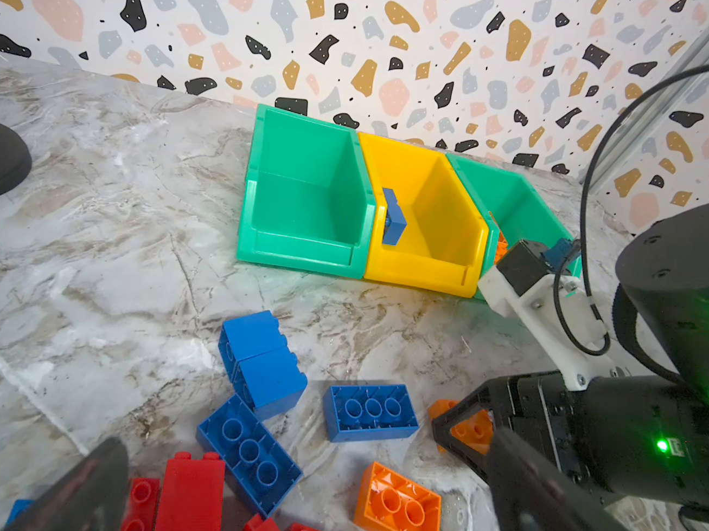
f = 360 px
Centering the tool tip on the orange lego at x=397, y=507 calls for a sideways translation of 2.2 inches to the right.
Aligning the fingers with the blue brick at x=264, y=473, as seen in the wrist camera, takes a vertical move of 4.9 inches down.
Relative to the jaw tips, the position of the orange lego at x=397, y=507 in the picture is lower.
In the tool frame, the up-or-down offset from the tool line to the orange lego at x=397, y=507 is 5.8 inches down.
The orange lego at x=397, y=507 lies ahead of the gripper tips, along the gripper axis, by 2.7 inches.
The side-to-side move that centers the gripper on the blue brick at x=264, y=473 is 1.0 inches to the left.
